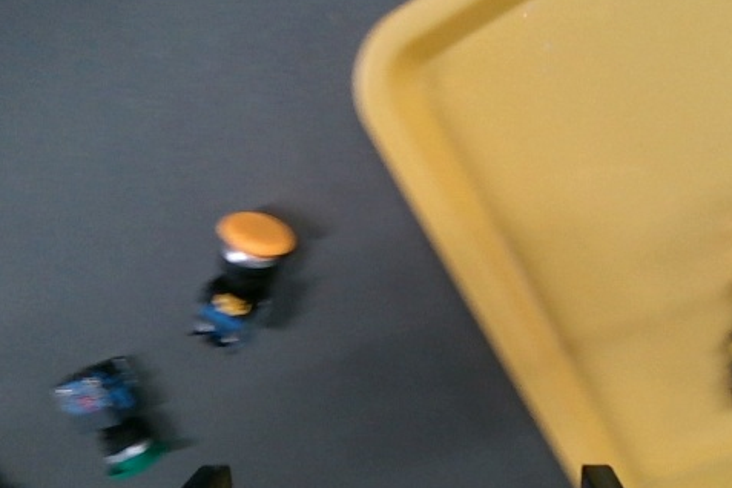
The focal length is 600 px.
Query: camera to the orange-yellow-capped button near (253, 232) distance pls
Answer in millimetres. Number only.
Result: 327
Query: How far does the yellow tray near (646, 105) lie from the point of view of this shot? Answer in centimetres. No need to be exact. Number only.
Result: 29
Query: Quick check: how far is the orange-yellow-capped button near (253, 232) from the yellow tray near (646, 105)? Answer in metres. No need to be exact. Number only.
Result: 0.21
